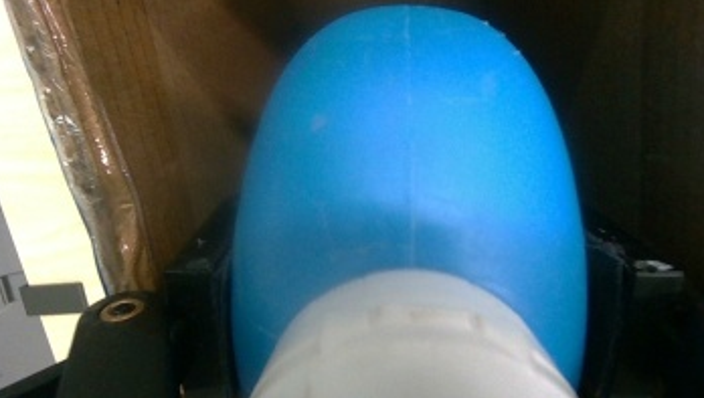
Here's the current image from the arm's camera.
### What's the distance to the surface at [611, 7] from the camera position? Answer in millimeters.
The camera is 88 mm from the surface at [611, 7].

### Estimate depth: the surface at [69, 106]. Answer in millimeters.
Somewhere near 64 mm.

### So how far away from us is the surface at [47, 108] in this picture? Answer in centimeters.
The camera is 6 cm from the surface at [47, 108].

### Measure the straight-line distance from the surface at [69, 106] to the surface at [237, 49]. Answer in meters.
About 0.07 m, straight-line.

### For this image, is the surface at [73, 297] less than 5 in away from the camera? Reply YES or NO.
NO

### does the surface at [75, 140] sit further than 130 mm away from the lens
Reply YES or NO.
NO

